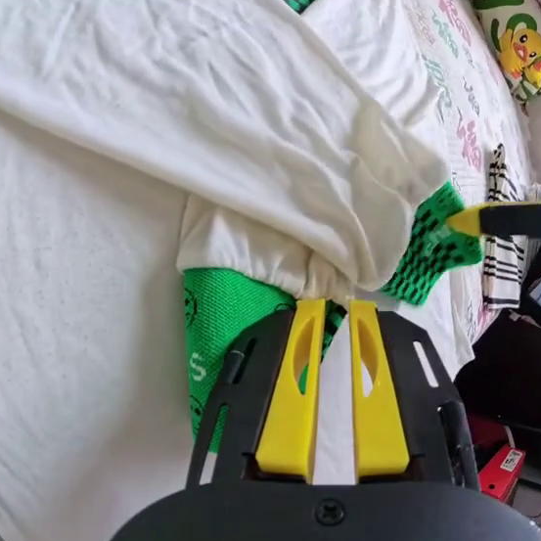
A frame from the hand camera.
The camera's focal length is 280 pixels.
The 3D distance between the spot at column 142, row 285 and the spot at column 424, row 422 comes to 13.6 cm.
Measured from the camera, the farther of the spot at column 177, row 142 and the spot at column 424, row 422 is the spot at column 177, row 142.
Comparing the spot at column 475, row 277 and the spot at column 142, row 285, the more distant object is the spot at column 475, row 277.
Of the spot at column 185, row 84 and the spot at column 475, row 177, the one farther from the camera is the spot at column 475, row 177.
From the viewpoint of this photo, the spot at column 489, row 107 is 48.0 cm away.
